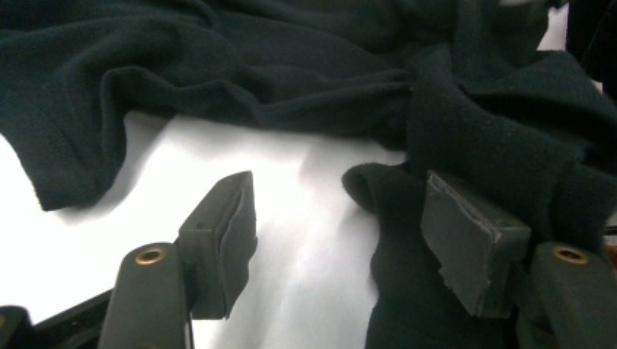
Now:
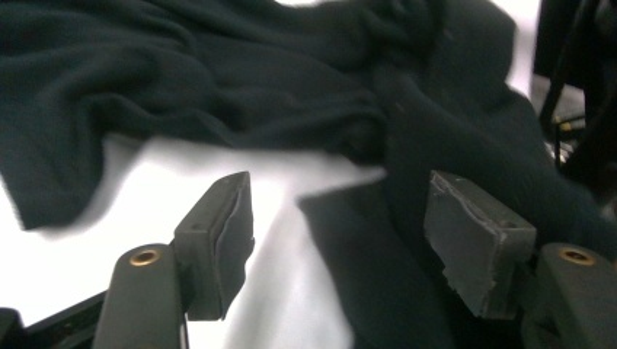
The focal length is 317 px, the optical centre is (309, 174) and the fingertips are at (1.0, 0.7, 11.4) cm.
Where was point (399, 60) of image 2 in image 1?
[427, 39]
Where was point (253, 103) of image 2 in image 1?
[279, 81]
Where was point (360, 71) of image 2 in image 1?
[389, 54]
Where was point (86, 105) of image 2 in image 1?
[108, 78]
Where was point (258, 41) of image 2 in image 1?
[283, 19]
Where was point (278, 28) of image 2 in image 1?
[304, 6]
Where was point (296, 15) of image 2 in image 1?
out of view
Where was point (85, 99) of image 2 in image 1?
[106, 72]
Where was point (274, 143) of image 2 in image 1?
[300, 125]
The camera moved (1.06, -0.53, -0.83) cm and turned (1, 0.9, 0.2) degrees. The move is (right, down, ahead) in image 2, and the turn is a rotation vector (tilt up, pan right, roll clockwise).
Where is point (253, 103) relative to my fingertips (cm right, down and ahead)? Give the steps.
Match in image 1: (279, 81)
Lens distortion: small
Corrected for the turn = (279, 81) rotated by (-1, -0.9, -0.2) degrees = (274, 87)
Disparity in x = 274 - 253 = 21 px
Pixels from centre = 274 - 309 = -35 px
Depth = (focal length * move right - pixels from centre * move ahead) / disparity = (317 * 1.06 - (-35) * (-0.83)) / 21 = (336.02 - 29.05) / 21 = 306.97 / 21 = 14.6 cm
Right of the camera = (x - centre x) * depth / focal length = (253 - 309) * 14.6 / 317 = -2.6 cm
Down from the camera = (y - centre y) * depth / focal length = (103 - 174) * 14.6 / 317 = -3.3 cm
From the fingertips = (right, down, depth) - fingertips = (-2.6, -3.3, 14.6) - (1.0, 0.7, 11.4) = (-3.6, -4.0, 3.2) cm
Would closing now pinch that exact spot? no
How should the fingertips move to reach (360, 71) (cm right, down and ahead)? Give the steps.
Match in image 1: (389, 54)
Lens distortion: small
Corrected for the turn = (389, 54) rotated by (-1, -0.9, -0.2) degrees = (383, 60)
Disparity in x = 383 - 360 = 23 px
Pixels from centre = 383 - 309 = 74 px
Depth = (focal length * move right - pixels from centre * move ahead) / disparity = (317 * 1.06 - 74 * (-0.83)) / 23 = (336.02 - (-61.42)) / 23 = 397.44 / 23 = 17.3 cm
Right of the camera = (x - centre x) * depth / focal length = (360 - 309) * 17.3 / 317 = 2.8 cm
Down from the camera = (y - centre y) * depth / focal length = (71 - 174) * 17.3 / 317 = -5.6 cm
From the fingertips = (right, down, depth) - fingertips = (2.8, -5.6, 17.3) - (1.0, 0.7, 11.4) = (1.8, -6.3, 5.9) cm
Would closing now pinch that exact spot? no
